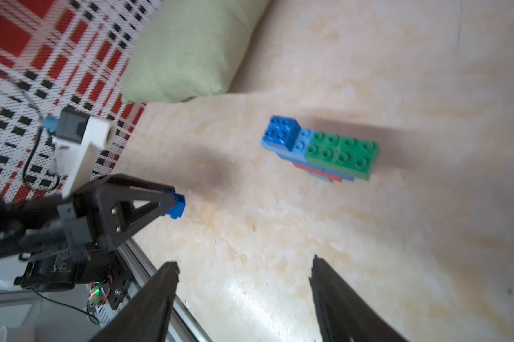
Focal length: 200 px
Nudging the green brick at [348, 155] sideways with fingers on its left side in the camera's view: toward the gripper or away from the gripper?
=> away from the gripper
If a perception system reported the blue block at [283, 129]'s side relative to the gripper in the camera view with left and right swapped by a bug, which side would it report, left or right?
=> left
